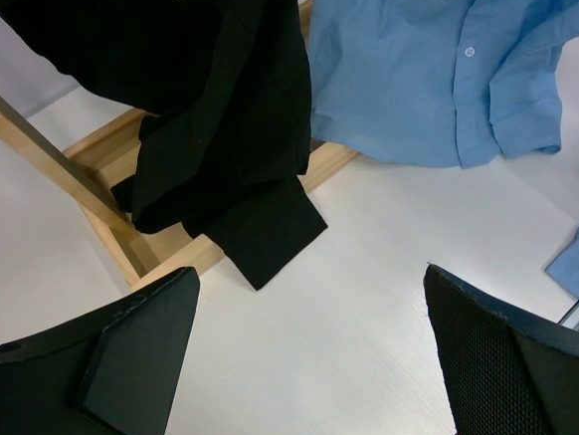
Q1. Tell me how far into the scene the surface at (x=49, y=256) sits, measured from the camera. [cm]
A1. Approximately 50 centimeters.

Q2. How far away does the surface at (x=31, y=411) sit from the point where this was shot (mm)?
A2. Maybe 64 millimeters.

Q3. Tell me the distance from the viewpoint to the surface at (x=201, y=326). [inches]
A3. Its depth is about 17 inches.

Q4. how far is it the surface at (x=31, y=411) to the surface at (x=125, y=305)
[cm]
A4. 4 centimeters or so.

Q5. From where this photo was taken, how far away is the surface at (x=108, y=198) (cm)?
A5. 47 centimeters or so.

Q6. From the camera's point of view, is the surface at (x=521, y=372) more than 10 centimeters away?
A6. No.

